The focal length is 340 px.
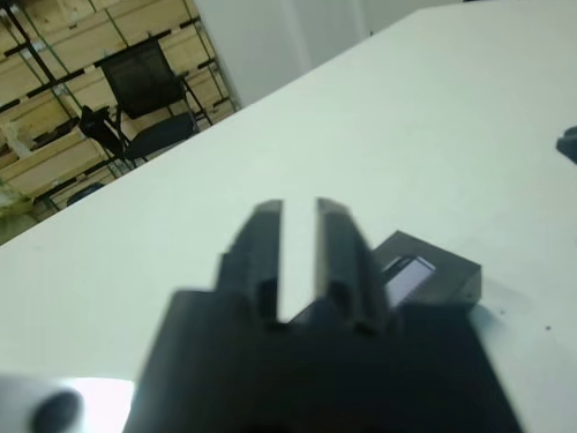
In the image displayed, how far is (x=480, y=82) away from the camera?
39.5cm

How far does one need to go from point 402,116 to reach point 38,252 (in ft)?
1.681

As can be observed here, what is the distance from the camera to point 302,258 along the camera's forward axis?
0.262 meters

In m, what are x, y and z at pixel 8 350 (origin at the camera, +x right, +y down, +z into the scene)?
(-0.258, 0.124, 0.310)

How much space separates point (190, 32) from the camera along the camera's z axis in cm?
250.3

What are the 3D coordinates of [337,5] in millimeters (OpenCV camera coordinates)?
(356, -1525, 2537)

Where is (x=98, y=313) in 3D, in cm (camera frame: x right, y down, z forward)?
(-17.0, 8.7, 30.4)

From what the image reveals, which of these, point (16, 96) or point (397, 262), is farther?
point (16, 96)

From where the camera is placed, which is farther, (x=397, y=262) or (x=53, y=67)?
(x=53, y=67)

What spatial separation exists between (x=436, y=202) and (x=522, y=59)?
28.1 centimetres

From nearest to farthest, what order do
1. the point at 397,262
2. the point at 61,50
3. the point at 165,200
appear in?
the point at 397,262
the point at 165,200
the point at 61,50

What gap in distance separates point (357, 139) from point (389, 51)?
330 millimetres

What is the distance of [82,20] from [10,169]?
40.29 inches

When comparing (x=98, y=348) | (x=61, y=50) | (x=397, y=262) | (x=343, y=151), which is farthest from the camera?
(x=61, y=50)

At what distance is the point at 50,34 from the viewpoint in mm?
2135

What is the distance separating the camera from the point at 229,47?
2.503 metres

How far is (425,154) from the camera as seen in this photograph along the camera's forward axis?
316 mm

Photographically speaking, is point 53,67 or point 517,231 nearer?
point 517,231

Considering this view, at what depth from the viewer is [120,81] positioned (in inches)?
86.11

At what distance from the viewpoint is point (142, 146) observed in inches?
82.70

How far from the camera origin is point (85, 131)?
79.68 inches

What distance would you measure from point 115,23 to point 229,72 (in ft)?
2.497

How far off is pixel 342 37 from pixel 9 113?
7.827 ft
